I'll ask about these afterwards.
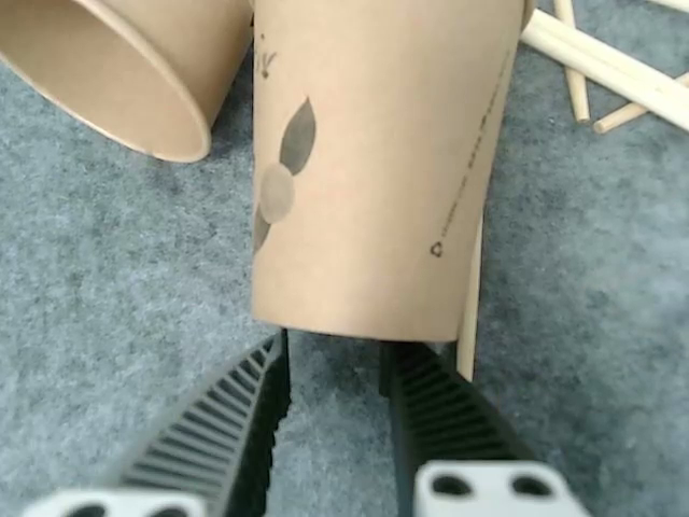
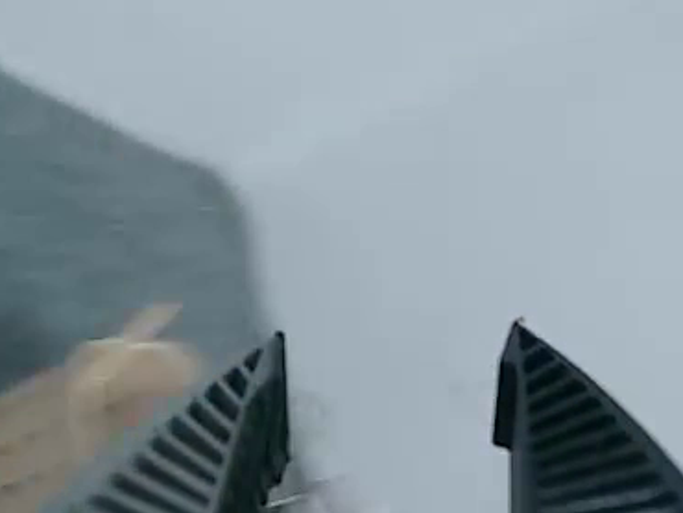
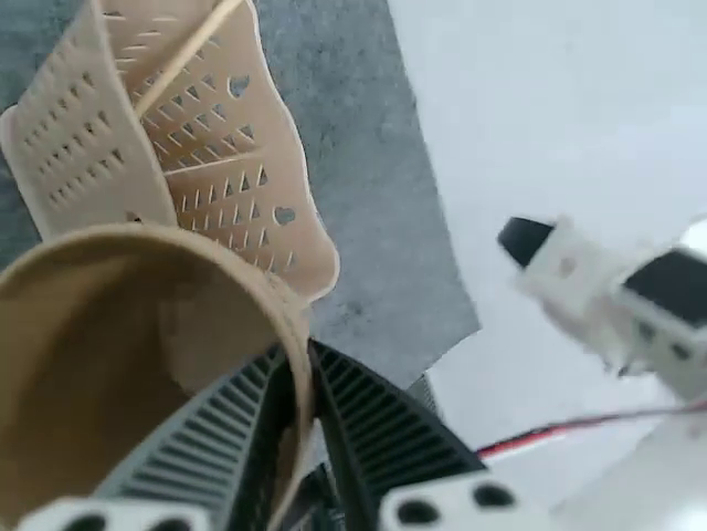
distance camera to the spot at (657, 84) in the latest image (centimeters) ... 61.3
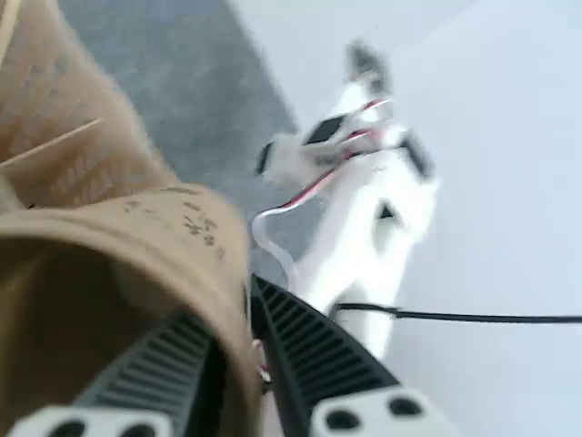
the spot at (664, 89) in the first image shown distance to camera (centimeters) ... 12.6
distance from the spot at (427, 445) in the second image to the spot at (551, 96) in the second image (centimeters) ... 33.3
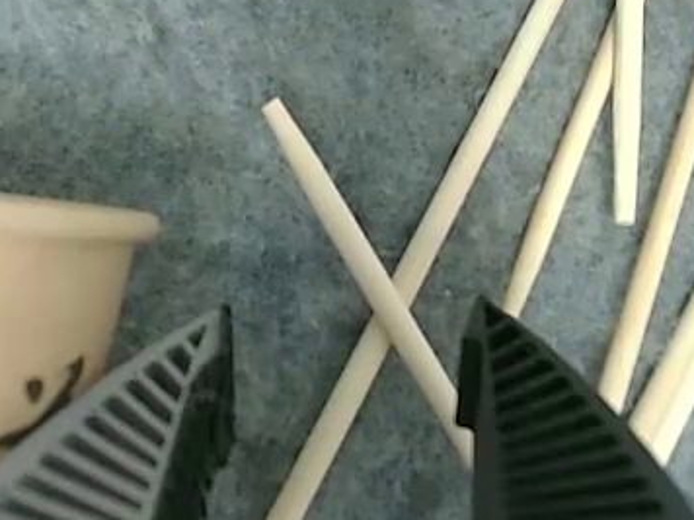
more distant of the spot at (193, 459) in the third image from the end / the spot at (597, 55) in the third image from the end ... spot at (597, 55) in the third image from the end
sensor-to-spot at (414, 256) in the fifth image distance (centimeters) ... 16.5
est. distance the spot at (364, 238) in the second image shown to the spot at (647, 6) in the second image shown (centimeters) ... 32.6
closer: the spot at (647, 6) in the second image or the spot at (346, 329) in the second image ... spot at (647, 6) in the second image
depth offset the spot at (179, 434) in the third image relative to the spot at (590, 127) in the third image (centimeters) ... -55.1
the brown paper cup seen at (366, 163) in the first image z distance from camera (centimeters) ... 8.8
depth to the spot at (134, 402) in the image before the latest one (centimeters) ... 8.1
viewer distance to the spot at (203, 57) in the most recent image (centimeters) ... 16.2
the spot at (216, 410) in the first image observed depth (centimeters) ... 9.3
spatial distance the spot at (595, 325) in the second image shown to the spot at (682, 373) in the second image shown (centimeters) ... 7.7
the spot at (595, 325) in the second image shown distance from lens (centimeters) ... 70.7
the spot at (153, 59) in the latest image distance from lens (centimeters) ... 16.0
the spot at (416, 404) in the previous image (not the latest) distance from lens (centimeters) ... 7.6
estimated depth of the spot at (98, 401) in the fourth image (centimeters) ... 8.0
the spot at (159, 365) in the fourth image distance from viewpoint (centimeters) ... 9.0
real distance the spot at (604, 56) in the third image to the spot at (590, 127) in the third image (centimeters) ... 8.5
